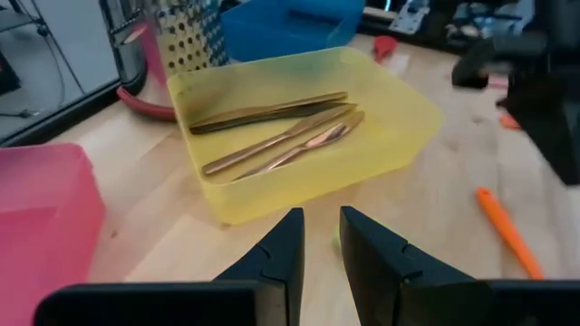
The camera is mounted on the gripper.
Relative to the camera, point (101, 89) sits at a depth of 39.9 cm.
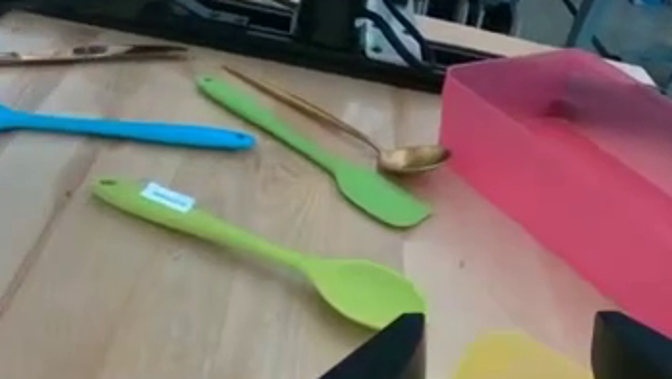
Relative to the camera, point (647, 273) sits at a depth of 34.7 cm.
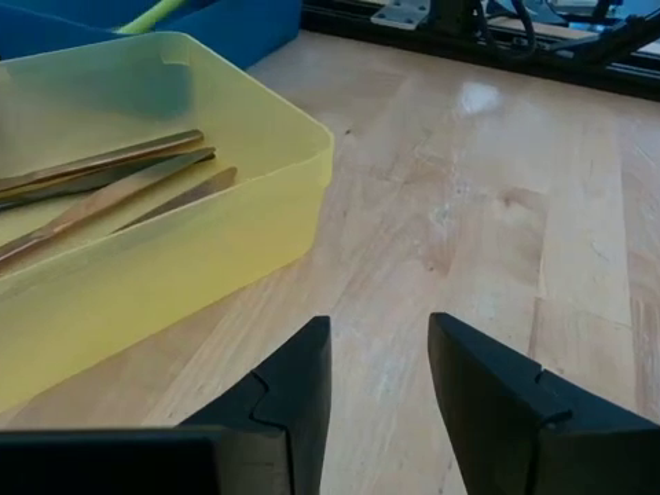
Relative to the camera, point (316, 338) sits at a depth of 8.9 cm.
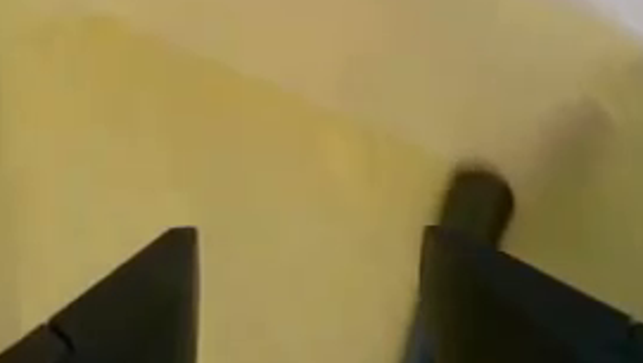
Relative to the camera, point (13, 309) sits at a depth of 19.2 cm.
